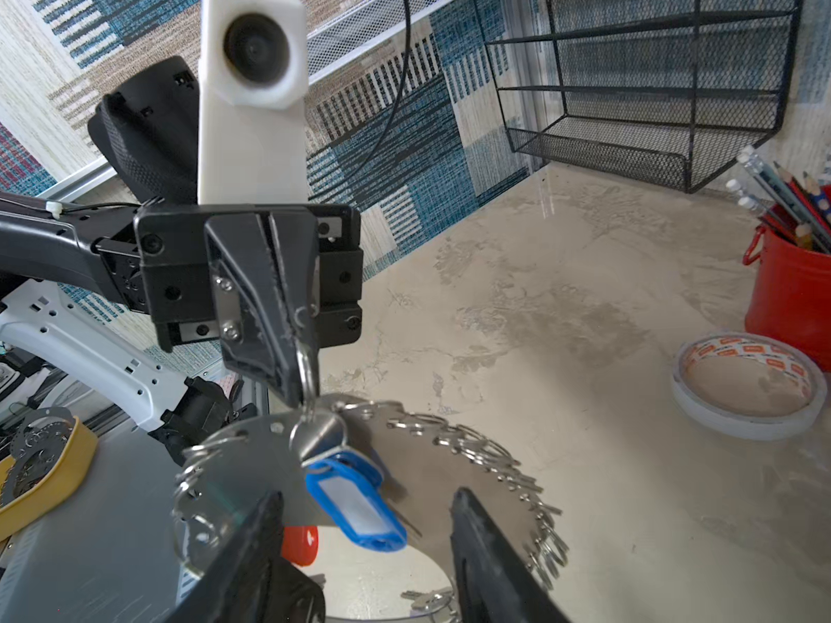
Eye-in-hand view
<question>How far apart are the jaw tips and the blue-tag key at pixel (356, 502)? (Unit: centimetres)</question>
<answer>0.5</answer>
